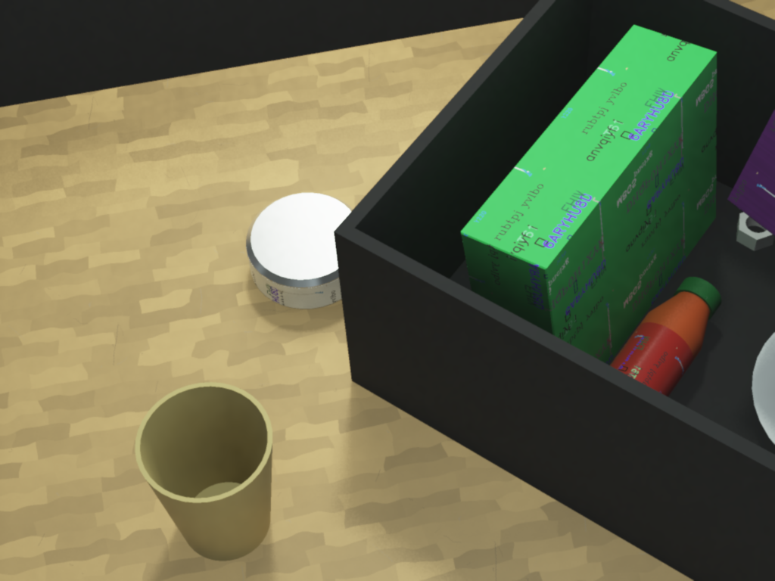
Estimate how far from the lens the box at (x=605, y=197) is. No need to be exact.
0.95 m.
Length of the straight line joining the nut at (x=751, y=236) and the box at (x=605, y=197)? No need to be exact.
0.21 m.
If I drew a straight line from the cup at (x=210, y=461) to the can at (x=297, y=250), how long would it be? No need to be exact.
0.17 m.
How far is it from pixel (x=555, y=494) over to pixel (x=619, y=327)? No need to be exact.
0.12 m.
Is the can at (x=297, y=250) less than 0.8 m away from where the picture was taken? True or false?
False.
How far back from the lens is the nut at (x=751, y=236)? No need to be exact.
1.12 m.
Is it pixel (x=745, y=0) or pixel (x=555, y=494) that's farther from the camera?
Pixel (x=745, y=0).
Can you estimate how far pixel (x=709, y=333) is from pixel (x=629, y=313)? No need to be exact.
0.07 m.
